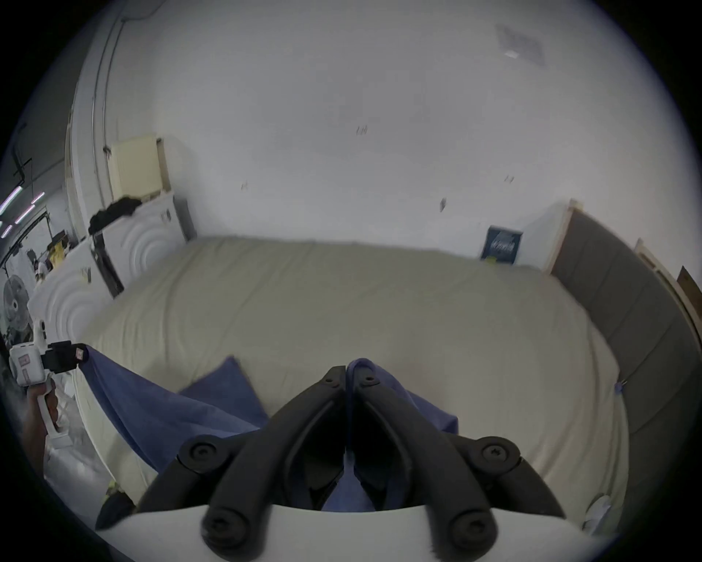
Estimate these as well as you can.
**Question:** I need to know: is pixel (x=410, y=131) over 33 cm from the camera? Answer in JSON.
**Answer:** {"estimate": true}

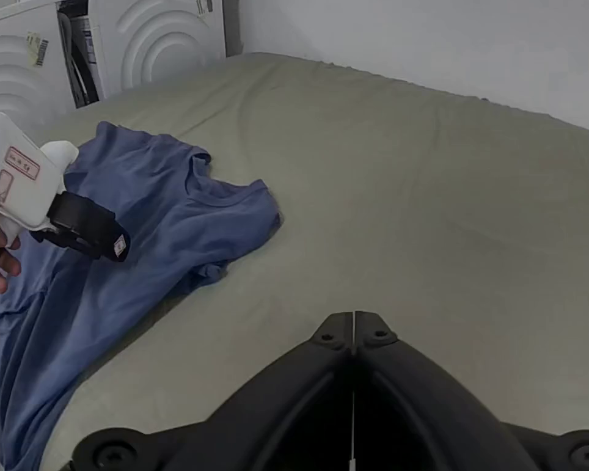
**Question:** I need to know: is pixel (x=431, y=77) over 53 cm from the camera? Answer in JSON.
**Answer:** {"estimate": true}

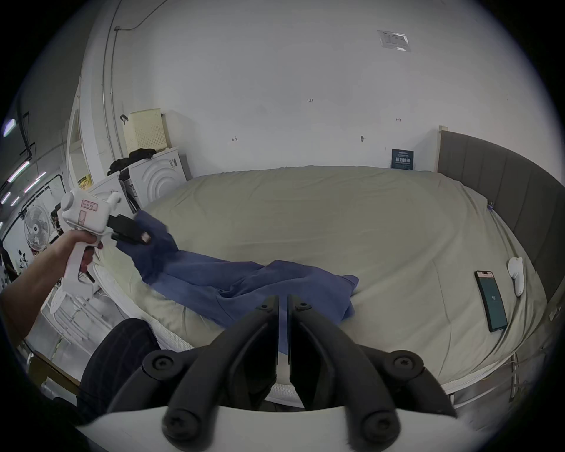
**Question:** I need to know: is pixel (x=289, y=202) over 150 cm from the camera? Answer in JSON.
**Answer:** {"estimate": false}

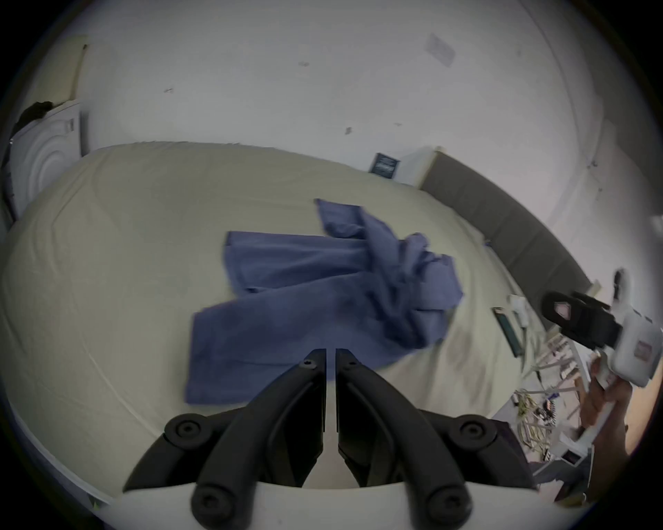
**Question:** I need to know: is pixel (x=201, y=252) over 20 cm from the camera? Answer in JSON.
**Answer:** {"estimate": true}

